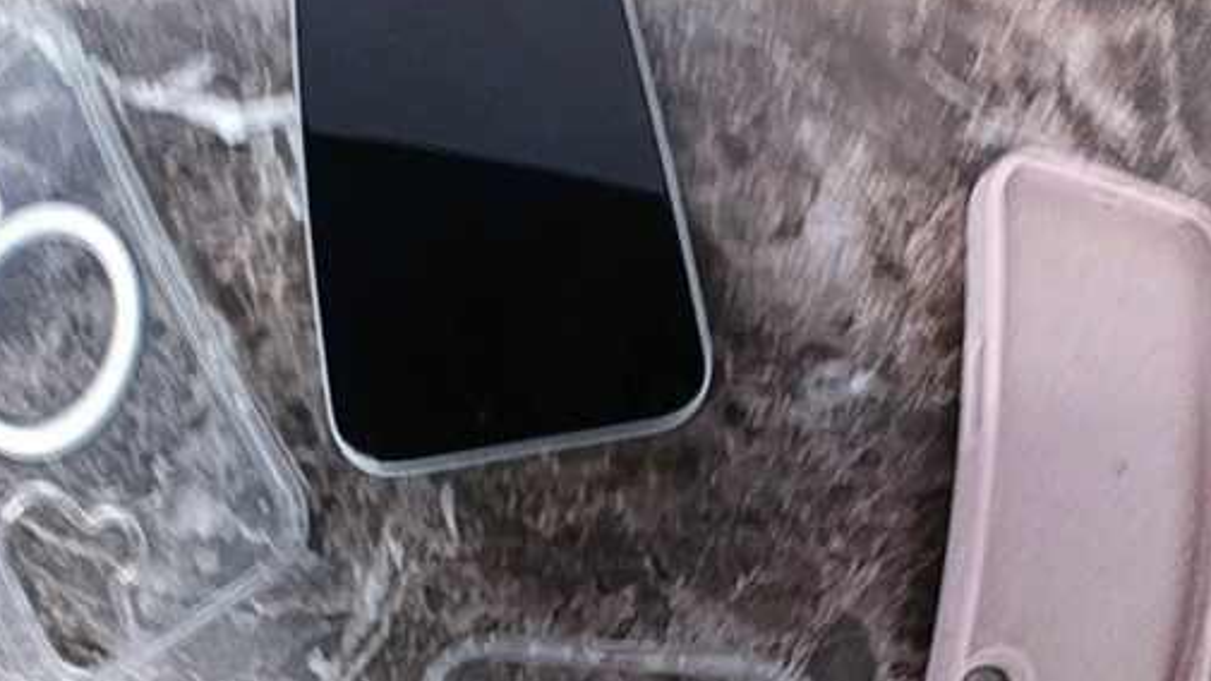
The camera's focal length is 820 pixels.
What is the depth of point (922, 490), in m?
0.159
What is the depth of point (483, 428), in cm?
14.6
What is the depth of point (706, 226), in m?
0.162
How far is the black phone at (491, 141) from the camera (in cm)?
16.2
